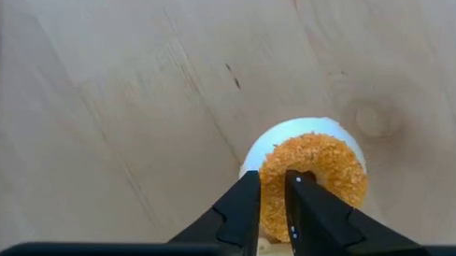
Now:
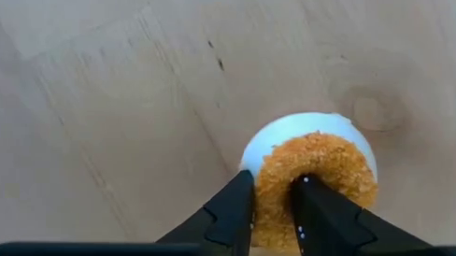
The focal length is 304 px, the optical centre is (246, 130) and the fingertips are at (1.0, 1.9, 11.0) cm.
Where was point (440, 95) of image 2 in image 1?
[434, 104]
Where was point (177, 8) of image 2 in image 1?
[200, 39]
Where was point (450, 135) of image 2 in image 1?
[446, 140]
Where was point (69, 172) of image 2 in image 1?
[108, 175]
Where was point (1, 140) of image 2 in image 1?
[53, 150]
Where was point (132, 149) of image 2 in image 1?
[161, 155]
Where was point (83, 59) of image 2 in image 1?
[123, 83]
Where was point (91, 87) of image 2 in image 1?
[128, 105]
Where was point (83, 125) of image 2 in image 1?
[121, 137]
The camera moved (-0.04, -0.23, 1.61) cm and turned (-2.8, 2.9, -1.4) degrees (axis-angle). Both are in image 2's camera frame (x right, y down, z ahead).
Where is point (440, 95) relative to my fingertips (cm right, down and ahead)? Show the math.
Same point in image 1: (434, 104)
Lens distortion: small
Corrected for the turn = (434, 104) rotated by (2.8, -2.9, 1.4) degrees = (415, 94)
Disparity in x = 415 - 440 = -25 px
Pixels from centre = 415 - 246 = 169 px
Depth = (focal length * move right - pixels from centre * move ahead) / disparity = (304 * (-0.04) - 169 * 1.61) / (-25) = (-12.16 - 272.09) / (-25) = -284.25 / (-25) = 11.4 cm
Right of the camera = (x - centre x) * depth / focal length = (440 - 246) * 11.4 / 304 = 7.3 cm
Down from the camera = (y - centre y) * depth / focal length = (95 - 130) * 11.4 / 304 = -1.3 cm
From the fingertips = (right, down, depth) - fingertips = (7.3, -1.3, 11.4) - (1.0, 1.9, 11.0) = (6.3, -3.2, 0.4) cm
Between the fingers? no
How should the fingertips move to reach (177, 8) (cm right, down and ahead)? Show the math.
Same point in image 1: (200, 39)
Lens distortion: small
Corrected for the turn = (200, 39) rotated by (2.8, -2.9, 1.4) degrees = (186, 20)
Disparity in y = 20 - 8 = 12 px
Pixels from centre = 20 - 130 = -110 px
Depth = (focal length * move down - pixels from centre * move ahead) / disparity = (304 * (-0.23) - (-110) * 1.61) / 12 = (-69.92 - (-177.1)) / 12 = 107.18 / 12 = 8.9 cm
Right of the camera = (x - centre x) * depth / focal length = (177 - 246) * 8.9 / 304 = -2.0 cm
Down from the camera = (y - centre y) * depth / focal length = (8 - 130) * 8.9 / 304 = -3.6 cm
From the fingertips = (right, down, depth) - fingertips = (-2.0, -3.6, 8.9) - (1.0, 1.9, 11.0) = (-3.0, -5.5, -2.1) cm
Between the fingers? no
